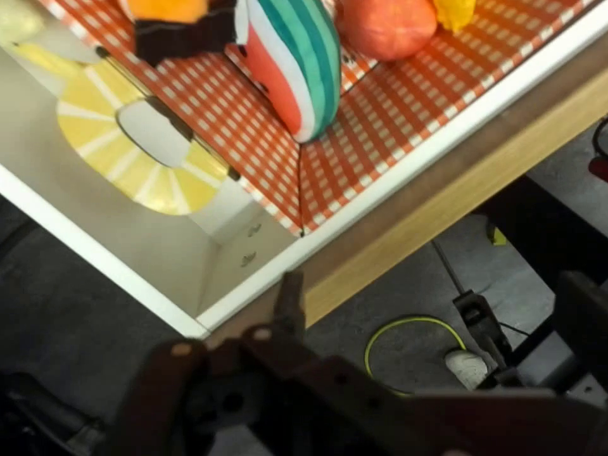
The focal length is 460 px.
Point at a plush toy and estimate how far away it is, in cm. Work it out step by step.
Position in the image: (388, 26)
Edges: (342, 30), (435, 30)
Span in pixels = 435 - 342 = 93 px
Actual span ≈ 5.0 cm
Distance = focal length × actual span / span in pixels = 460 × 5.0 / 93 = 24.7 cm
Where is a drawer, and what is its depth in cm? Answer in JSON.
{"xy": [194, 263], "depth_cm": 30.4}
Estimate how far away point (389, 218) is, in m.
0.233
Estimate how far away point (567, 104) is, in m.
0.202
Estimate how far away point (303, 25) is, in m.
0.240
